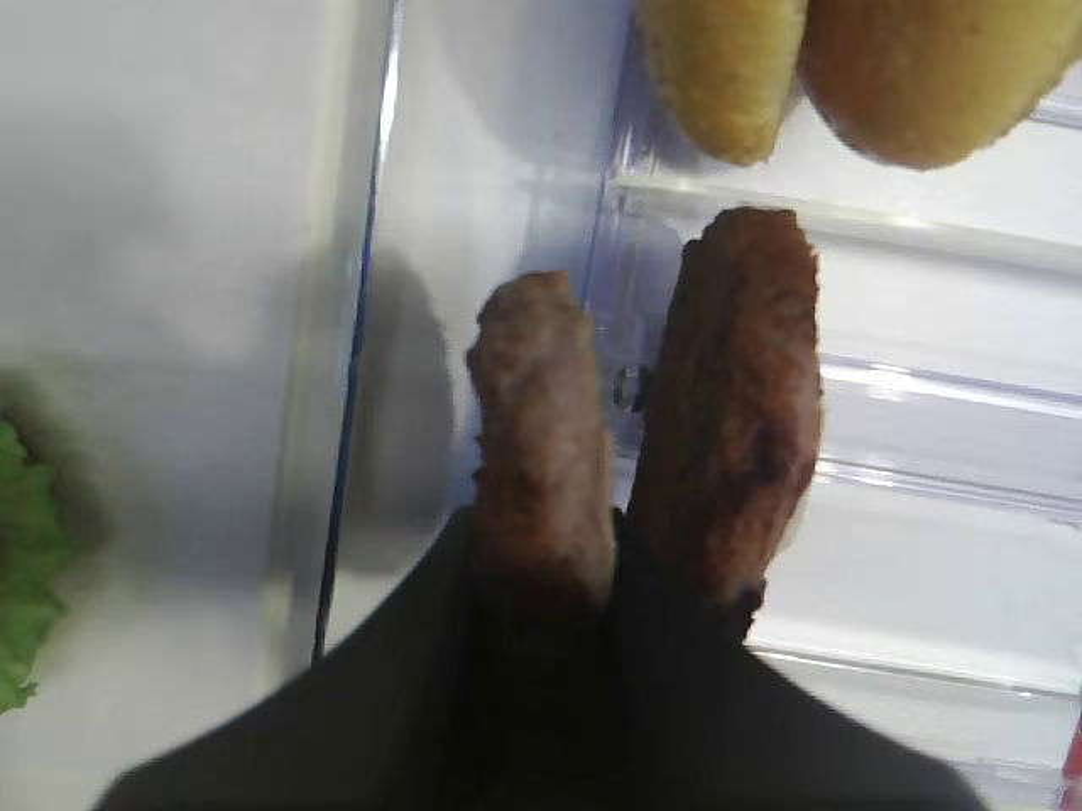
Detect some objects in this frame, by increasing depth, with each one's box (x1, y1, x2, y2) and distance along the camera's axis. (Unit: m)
1. yellow brown bread bun: [639, 0, 806, 164], 0.128 m
2. yellow brown bread bun: [800, 0, 1082, 169], 0.135 m
3. green lettuce leaf: [0, 419, 76, 715], 0.204 m
4. clear plastic tray: [585, 32, 1082, 808], 0.238 m

